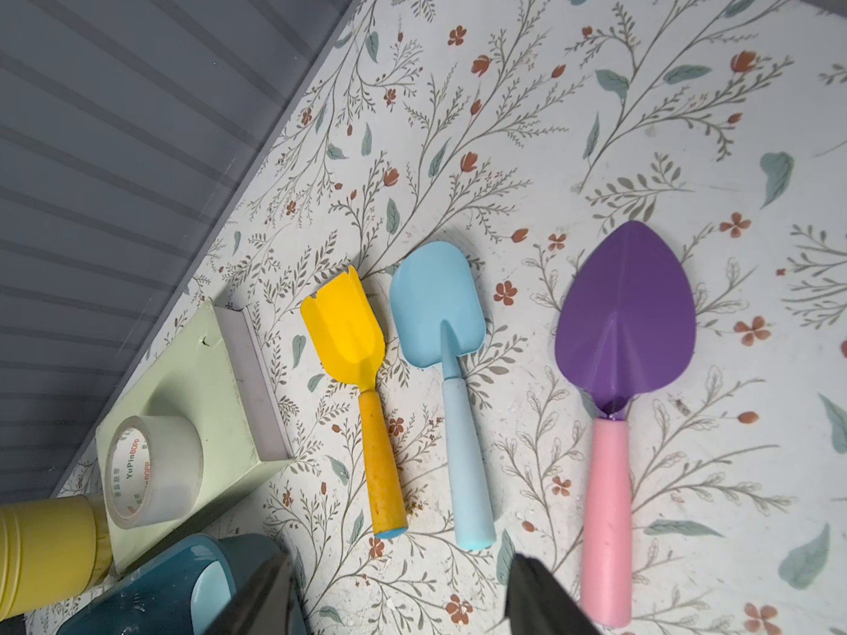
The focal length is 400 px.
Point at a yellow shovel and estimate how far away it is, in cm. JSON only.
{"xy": [340, 321], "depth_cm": 35.3}
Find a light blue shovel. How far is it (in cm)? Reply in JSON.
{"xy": [436, 306], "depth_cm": 30.6}
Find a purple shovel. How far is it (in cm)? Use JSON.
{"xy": [626, 326], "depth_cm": 22.2}
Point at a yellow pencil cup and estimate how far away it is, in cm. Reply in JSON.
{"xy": [34, 547], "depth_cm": 42.4}
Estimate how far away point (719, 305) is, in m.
0.22
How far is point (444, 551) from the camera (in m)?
0.29
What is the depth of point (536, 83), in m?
0.29
